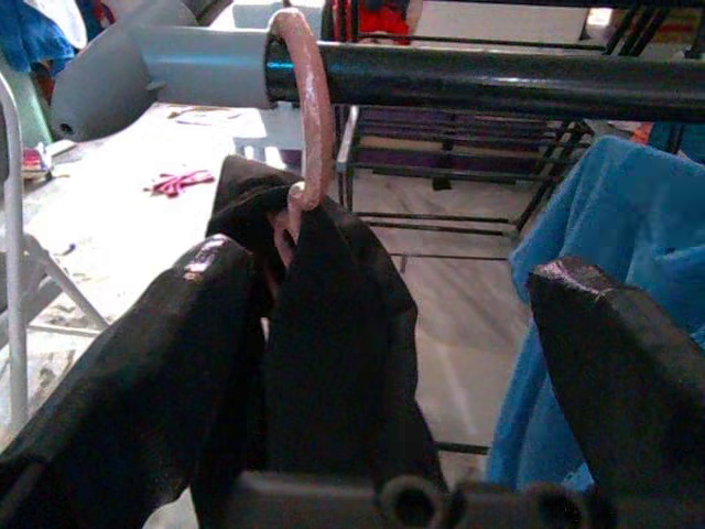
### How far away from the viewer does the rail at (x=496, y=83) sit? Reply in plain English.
Roughly 0.128m from the viewpoint.

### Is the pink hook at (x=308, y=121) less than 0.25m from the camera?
Yes.

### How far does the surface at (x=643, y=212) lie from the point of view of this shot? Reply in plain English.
Estimated at 0.242m.

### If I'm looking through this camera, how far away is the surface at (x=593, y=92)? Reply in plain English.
Close to 0.127m.

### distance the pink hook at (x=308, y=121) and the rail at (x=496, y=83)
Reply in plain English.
Somewhere around 0.056m.

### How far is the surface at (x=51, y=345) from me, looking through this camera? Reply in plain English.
Maybe 1.075m.

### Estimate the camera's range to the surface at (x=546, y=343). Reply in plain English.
I'd say 0.094m.

